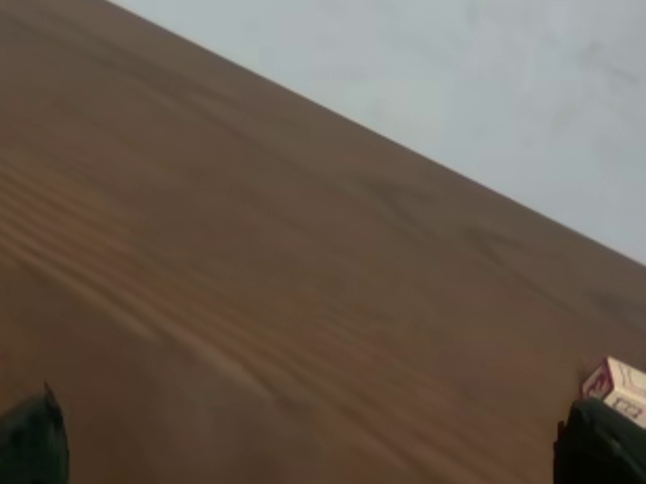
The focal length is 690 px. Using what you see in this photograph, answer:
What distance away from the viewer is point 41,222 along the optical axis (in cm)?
36.3

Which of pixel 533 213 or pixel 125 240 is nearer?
pixel 125 240

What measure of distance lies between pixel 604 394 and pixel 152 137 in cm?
33.1

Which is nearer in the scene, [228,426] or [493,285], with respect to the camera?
[228,426]

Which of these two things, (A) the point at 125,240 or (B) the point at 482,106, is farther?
(B) the point at 482,106

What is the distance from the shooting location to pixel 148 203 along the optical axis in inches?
16.20

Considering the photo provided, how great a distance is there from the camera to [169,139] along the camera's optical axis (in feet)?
1.568

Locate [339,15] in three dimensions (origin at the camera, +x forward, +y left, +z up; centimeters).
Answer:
(58.0, -1.5, 19.6)

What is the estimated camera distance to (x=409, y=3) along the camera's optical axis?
561 millimetres

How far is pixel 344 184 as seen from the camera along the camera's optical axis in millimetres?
523

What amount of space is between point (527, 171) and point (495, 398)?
276mm

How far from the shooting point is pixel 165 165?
0.449m

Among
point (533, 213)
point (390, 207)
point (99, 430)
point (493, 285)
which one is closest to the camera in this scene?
point (99, 430)

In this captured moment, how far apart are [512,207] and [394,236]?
170mm

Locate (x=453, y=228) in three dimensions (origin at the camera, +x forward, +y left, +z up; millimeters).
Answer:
(533, -101, 11)

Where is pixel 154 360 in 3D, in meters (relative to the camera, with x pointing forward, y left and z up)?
(0.321, 0.078, -0.055)

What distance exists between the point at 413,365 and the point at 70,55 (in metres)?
0.350

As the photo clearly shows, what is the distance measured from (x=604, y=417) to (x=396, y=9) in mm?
526

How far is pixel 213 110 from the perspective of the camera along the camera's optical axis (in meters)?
0.538

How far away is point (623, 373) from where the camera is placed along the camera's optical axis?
1.327 ft

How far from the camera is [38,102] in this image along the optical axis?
45.1 centimetres

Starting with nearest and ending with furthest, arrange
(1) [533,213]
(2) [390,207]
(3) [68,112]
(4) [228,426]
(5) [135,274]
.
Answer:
(4) [228,426] → (5) [135,274] → (3) [68,112] → (2) [390,207] → (1) [533,213]

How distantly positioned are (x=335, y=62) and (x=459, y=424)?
0.353 metres
